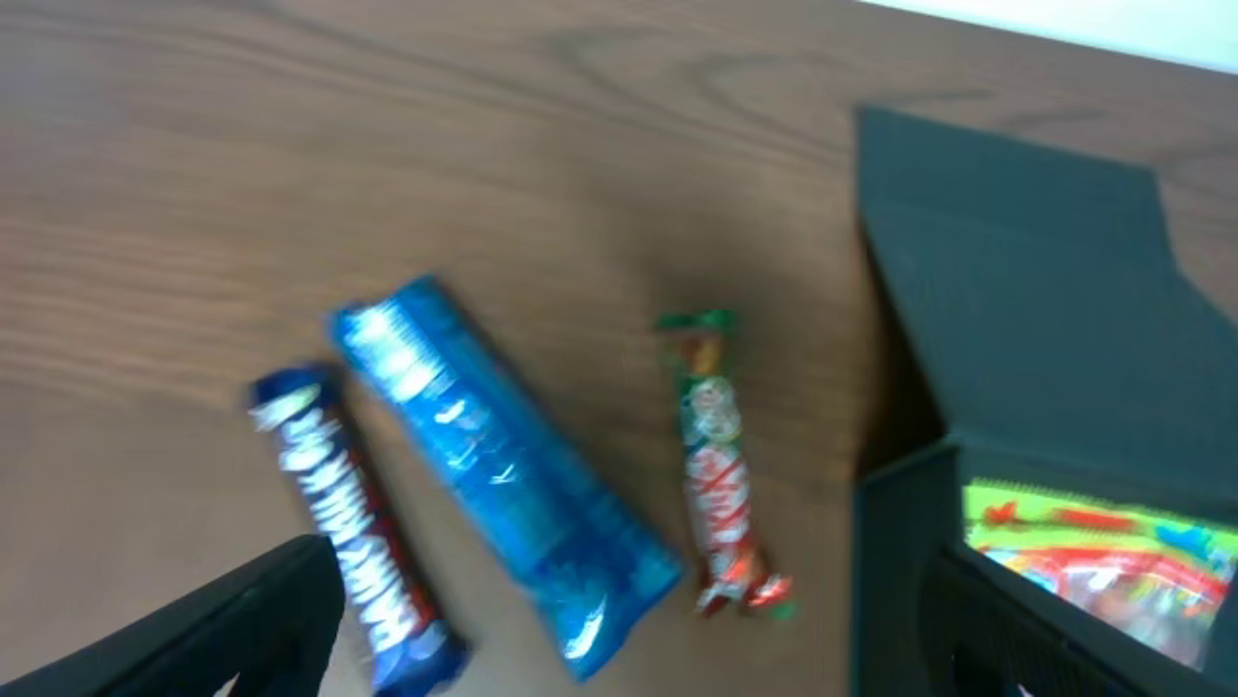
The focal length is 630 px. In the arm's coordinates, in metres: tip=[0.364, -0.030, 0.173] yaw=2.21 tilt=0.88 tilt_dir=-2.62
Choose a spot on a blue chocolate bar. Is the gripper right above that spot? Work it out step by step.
Blue chocolate bar: pixel (594, 570)
Spot straight below the gripper: (562, 605)
Offset right in the image ≈ 0.012 m
Offset up in the image ≈ 0.012 m
Image right, in the arm's axes = (cos(yaw), sin(yaw)) = (cos(2.21), sin(2.21)) = (-0.597, 0.803)
Image up, in the arm's axes = (-sin(yaw), cos(yaw)) = (-0.803, -0.597)
Move = offset right * image right + offset up * image up = 0.012 * (-0.597, 0.803) + 0.012 * (-0.803, -0.597) = (-0.017, 0.002) m
New position = tip + move = (0.364, -0.030) + (-0.017, 0.002) = (0.347, -0.028) m
Length of the move = sqrt((-0.017)^2 + 0.002^2) = 0.017 m
Lined up (within 0.02 m)? 0.017 < 0.02, so yes
